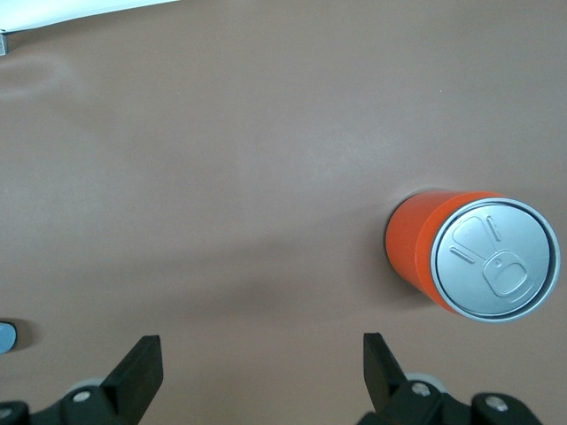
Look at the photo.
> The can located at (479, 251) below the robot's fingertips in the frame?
No.
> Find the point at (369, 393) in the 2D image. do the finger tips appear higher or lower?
Higher.
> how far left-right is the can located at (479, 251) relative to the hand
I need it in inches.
Right 10.5 in.
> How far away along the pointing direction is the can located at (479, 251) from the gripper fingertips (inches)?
About 10.9 in.
